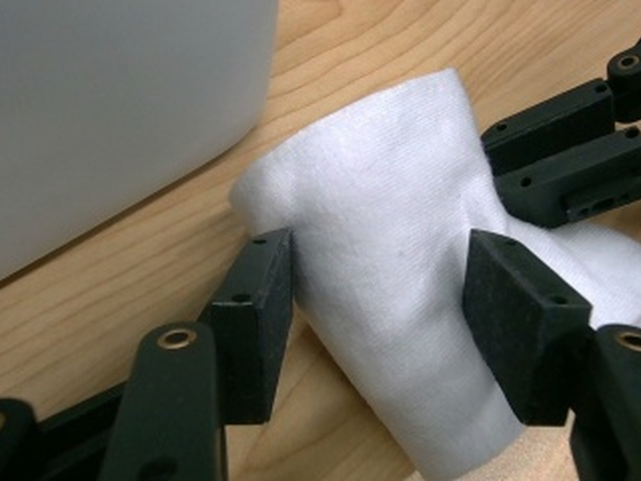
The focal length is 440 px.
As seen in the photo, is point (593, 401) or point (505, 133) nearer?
point (593, 401)

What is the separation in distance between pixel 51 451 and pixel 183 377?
0.02 meters

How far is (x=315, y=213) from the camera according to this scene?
0.438 feet

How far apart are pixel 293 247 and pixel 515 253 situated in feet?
0.21

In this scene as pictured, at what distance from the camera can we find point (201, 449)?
51 millimetres

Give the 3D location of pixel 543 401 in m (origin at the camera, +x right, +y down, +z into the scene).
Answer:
(0.040, 0.029, 0.076)

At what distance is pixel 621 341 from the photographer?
6.7cm

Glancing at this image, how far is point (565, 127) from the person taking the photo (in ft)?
0.60

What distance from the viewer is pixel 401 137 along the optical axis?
142 millimetres

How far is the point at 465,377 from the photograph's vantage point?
0.14 m

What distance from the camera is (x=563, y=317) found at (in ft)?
0.23

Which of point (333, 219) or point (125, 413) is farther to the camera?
point (333, 219)

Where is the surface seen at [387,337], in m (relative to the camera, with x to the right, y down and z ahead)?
(0.022, 0.031, 0.140)

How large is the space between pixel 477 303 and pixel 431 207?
1.86 inches

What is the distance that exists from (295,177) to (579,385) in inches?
3.68

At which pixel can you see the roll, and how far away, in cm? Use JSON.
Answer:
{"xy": [385, 241], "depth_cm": 13.9}

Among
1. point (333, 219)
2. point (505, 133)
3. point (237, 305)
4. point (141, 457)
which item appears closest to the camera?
point (141, 457)

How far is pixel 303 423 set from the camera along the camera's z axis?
162 mm
